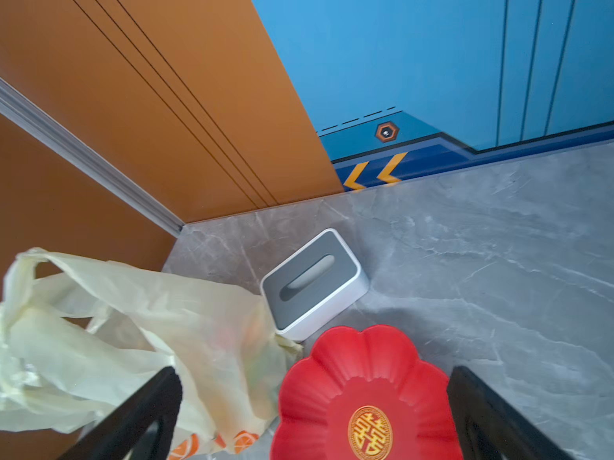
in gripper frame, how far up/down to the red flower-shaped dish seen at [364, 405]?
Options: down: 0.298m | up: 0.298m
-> down: 0.298m
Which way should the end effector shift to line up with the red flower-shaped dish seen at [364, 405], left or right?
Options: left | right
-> right
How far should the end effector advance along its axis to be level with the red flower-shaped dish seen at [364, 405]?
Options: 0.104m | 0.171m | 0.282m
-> 0.171m
